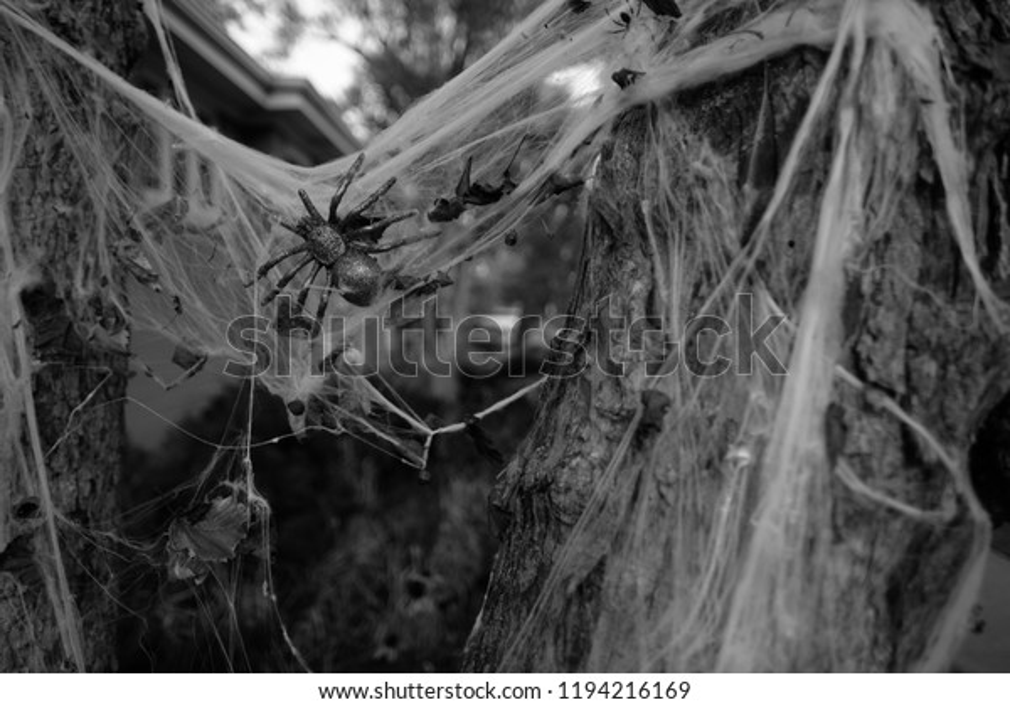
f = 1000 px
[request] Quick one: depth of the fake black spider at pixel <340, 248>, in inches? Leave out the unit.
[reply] 28.3
